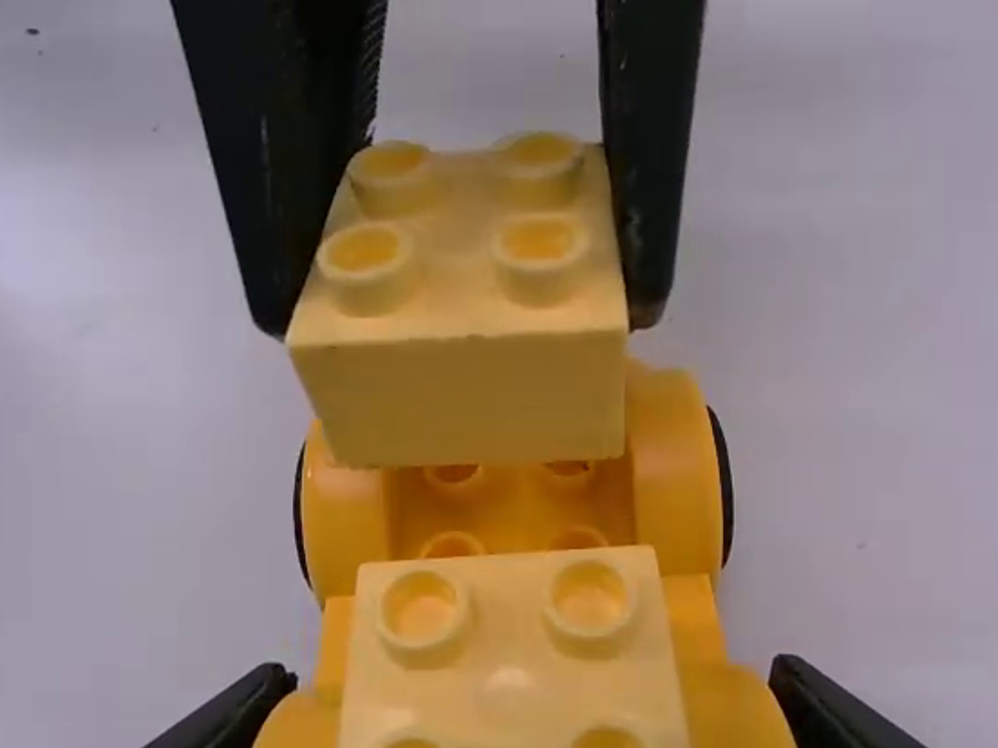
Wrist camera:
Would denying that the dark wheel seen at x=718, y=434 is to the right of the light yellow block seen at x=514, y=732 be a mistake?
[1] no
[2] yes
2
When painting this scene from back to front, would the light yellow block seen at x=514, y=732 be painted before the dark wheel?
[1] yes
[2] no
2
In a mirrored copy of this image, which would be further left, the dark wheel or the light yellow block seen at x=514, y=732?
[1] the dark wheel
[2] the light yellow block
1
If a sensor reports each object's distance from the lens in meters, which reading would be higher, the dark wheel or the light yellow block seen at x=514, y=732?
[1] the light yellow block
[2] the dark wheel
2
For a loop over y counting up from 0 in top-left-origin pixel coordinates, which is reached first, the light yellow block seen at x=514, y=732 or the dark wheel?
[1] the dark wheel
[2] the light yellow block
1
